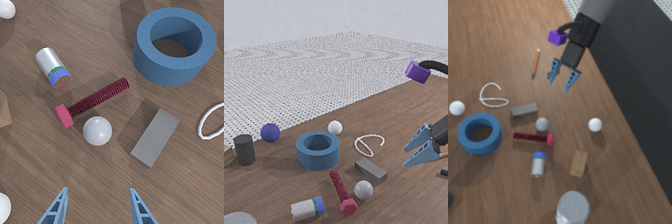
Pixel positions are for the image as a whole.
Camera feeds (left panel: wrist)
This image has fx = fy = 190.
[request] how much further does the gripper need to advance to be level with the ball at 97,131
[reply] Roughly 4.0 inches.
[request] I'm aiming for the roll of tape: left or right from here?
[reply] Should be right.
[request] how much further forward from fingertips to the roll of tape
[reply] Around 8.9 inches to go.
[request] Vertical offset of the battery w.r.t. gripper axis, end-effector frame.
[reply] Looks like 2.9 inches up.
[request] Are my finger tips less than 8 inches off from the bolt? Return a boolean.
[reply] true
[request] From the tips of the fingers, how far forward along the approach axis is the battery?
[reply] Roughly 6.7 inches.
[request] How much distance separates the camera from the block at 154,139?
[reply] Roughly 10.0 inches from the viewpoint.
